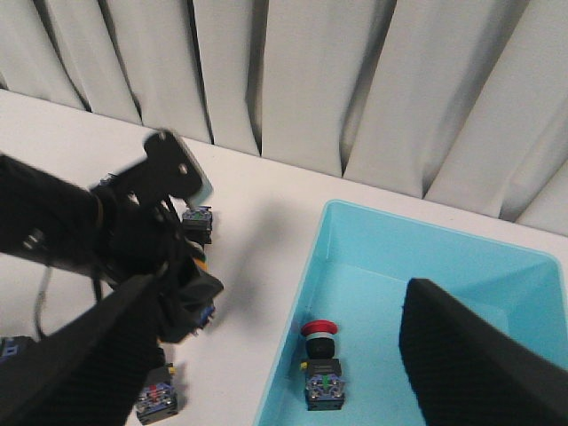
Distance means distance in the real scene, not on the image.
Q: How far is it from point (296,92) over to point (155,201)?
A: Roughly 0.291 m.
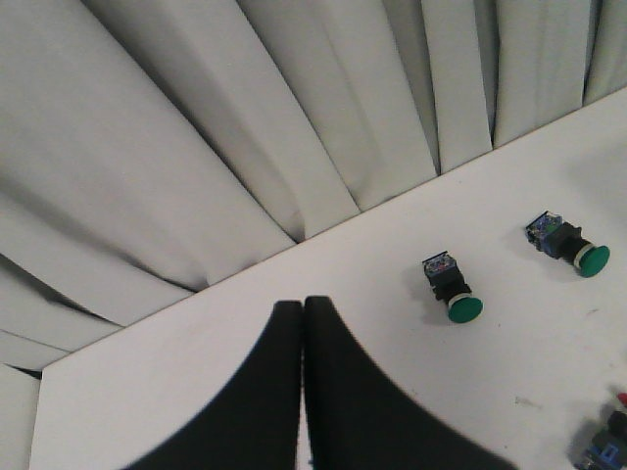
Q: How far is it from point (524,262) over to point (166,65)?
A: Roughly 0.427 m.
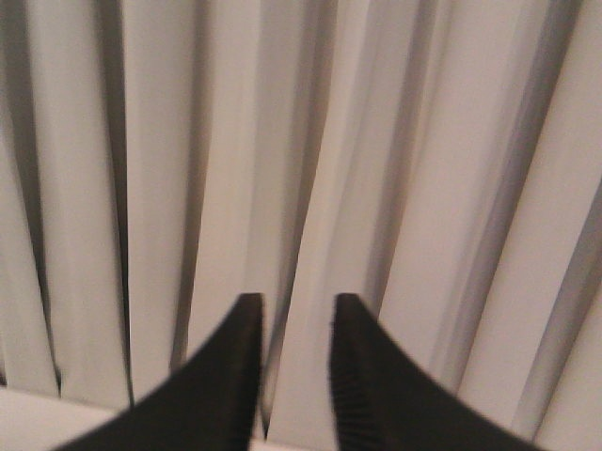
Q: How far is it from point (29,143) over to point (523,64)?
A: Roughly 0.573 m.
